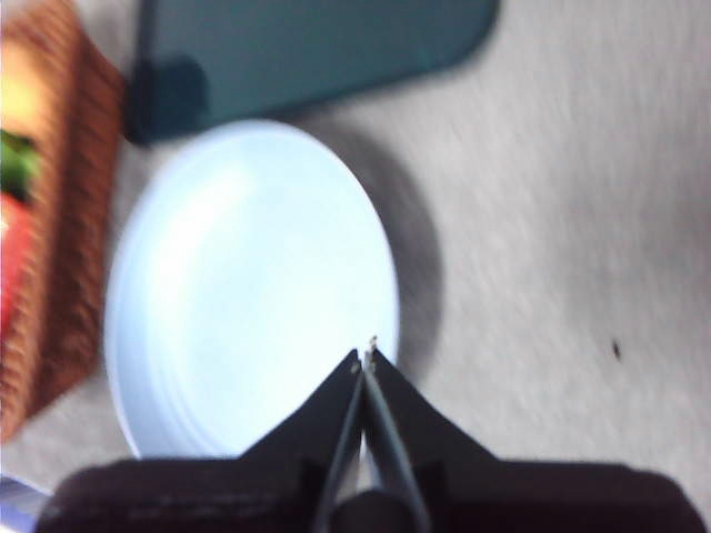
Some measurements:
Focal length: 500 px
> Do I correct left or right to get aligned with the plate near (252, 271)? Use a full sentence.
In the photo, the plate near (252, 271) is found to the left of the gripper.
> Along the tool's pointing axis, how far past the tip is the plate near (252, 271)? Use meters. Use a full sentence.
The gripper's remaining advance to be level with the plate near (252, 271) is 0.159m.
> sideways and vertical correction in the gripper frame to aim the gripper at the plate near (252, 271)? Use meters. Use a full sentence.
Aligning the claw with the plate near (252, 271) in the gripper's own frame takes 0.064m to the left and 0.034m down.
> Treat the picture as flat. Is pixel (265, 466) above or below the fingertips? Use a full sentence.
Pixel (265, 466) appears below the fingertips in the picture.
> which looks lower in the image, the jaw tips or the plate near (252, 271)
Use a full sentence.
In the image, the jaw tips appear lower than the plate near (252, 271).
